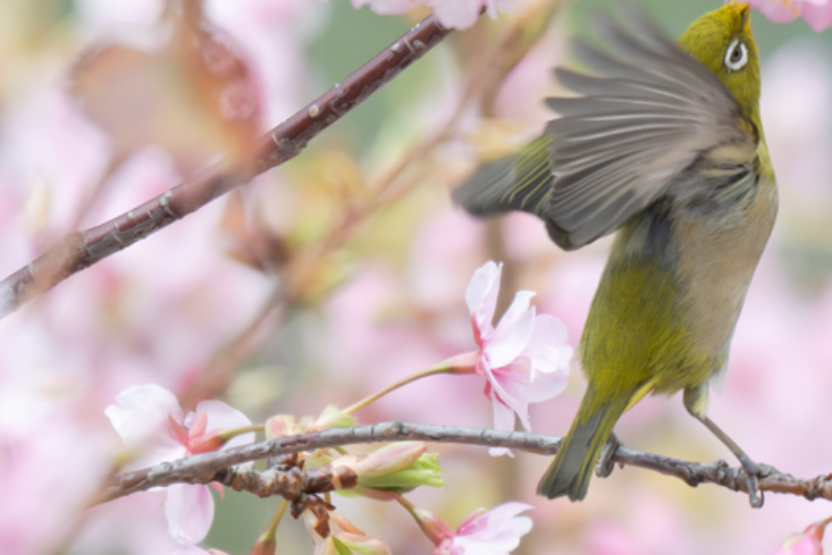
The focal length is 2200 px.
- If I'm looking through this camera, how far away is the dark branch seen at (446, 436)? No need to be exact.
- Roughly 41 cm.
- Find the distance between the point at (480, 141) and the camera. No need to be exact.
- 55 cm.
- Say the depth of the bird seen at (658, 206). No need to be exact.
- 55 cm, roughly.
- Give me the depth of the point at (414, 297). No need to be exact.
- It's roughly 70 cm from the lens.
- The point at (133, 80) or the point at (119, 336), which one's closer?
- The point at (133, 80) is in front.
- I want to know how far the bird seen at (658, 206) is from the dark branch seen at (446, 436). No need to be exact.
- Roughly 15 cm in a straight line.
